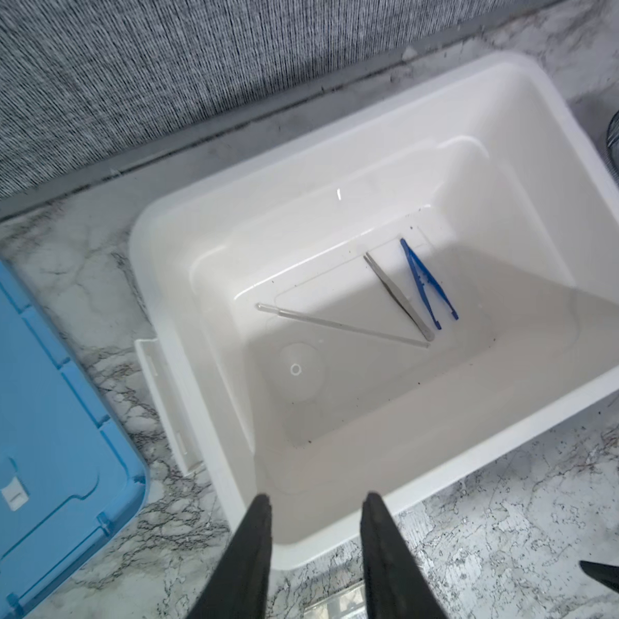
The white bin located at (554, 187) sits 30 cm from the gripper's fingertips.
From the hand's current position, the silver tweezers are to the right.
The approach-axis offset between the TCP and the silver tweezers is 31 cm.
